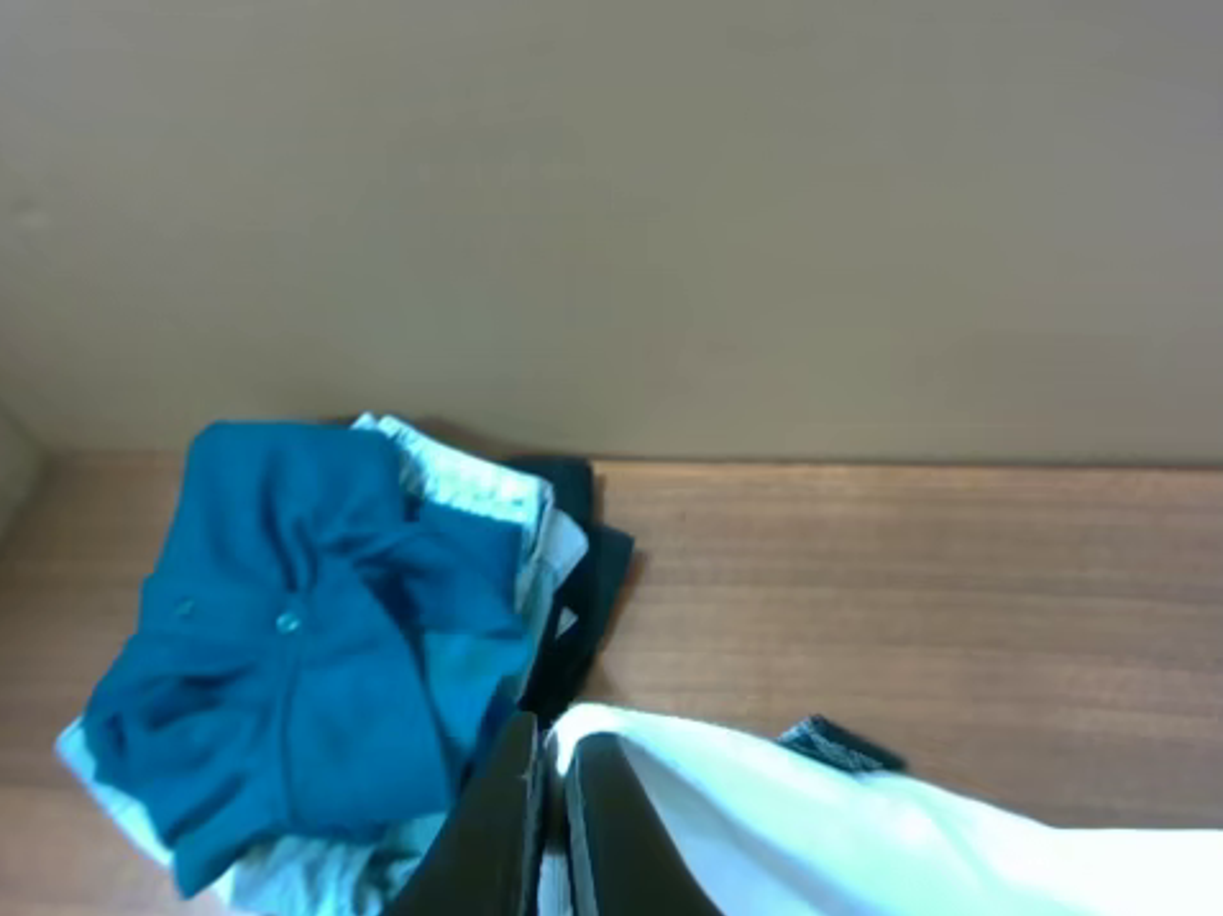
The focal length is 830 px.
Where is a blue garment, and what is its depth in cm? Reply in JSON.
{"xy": [287, 707], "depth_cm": 41.3}
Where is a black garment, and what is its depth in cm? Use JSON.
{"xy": [589, 592], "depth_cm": 52.8}
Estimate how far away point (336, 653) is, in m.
0.43
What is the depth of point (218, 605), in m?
0.47
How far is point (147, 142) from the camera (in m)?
0.44
